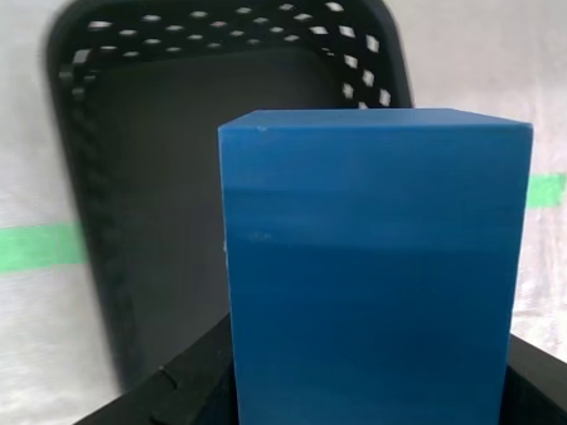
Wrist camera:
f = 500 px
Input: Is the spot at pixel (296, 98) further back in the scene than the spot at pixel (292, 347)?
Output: Yes
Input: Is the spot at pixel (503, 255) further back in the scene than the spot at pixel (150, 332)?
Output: No
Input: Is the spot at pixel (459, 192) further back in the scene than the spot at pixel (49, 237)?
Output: No
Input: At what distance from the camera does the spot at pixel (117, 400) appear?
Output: 64 millimeters
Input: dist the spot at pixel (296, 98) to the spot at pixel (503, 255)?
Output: 199 millimeters
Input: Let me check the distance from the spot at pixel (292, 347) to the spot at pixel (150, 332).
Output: 175 millimeters
